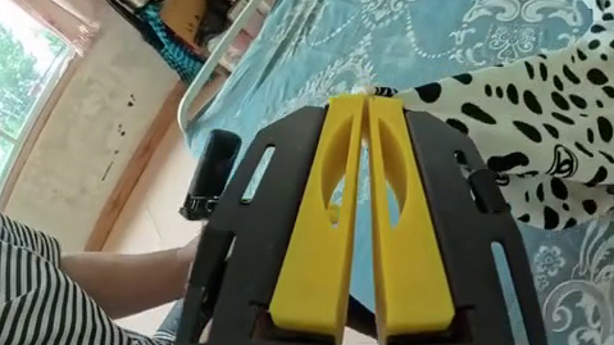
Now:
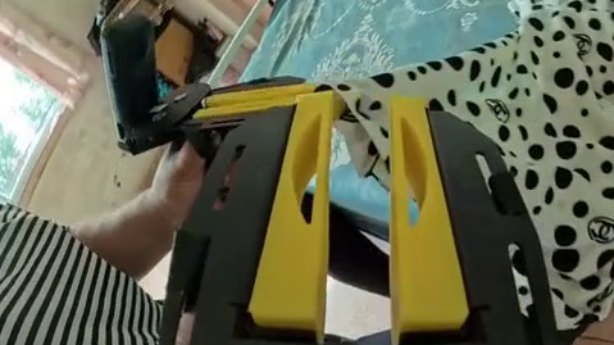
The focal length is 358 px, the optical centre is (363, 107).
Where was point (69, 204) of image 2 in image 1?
[73, 149]
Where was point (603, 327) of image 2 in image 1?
out of view
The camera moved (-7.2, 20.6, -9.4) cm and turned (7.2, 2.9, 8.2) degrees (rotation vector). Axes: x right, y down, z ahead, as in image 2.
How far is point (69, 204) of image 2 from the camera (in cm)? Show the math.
Match in image 1: (73, 149)
Lens distortion: too large to triangulate
Estimated depth ≈ 251.4 cm
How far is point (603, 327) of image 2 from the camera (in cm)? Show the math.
Match in image 1: out of view, so can't triangulate
Estimated depth ≈ 67.8 cm
